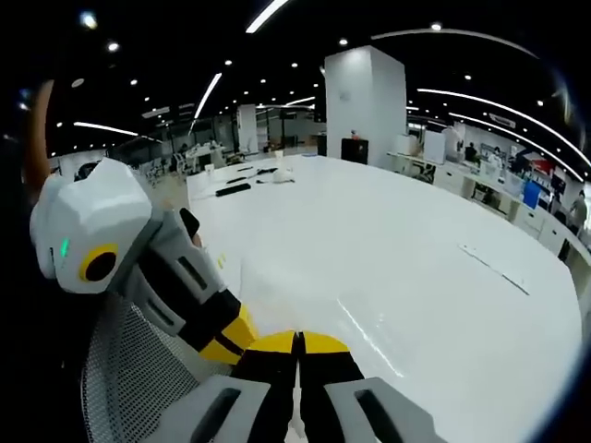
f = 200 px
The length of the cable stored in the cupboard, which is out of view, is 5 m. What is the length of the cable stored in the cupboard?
The cable stored in the cupboard is 5 m long.
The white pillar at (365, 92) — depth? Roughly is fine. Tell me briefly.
I'd say 1.9 m.
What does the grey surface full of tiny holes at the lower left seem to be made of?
It seems to be made of a mesh material.
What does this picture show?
It shows a wide-angle view of a large white table in a bright-lit open office with a dark ceiling, with gripper jaws at the bottom and a white and grey device with yellow parts on the left.
